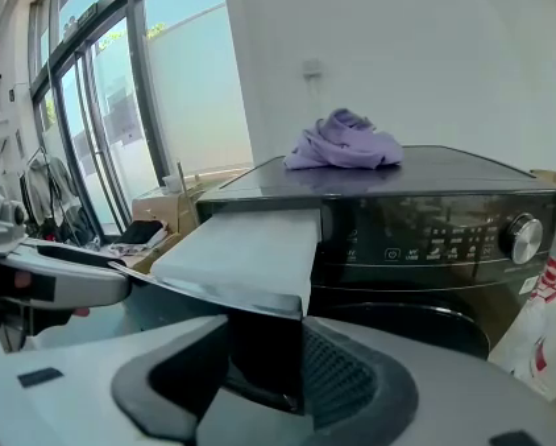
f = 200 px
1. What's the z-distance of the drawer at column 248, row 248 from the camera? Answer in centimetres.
17.6 centimetres
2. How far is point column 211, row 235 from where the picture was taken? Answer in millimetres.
206 millimetres
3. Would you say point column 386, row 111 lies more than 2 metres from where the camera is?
no
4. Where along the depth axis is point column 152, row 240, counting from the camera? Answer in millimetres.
981 millimetres
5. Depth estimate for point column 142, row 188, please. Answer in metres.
1.703 metres
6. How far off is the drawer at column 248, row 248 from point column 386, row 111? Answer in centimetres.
101.3 centimetres
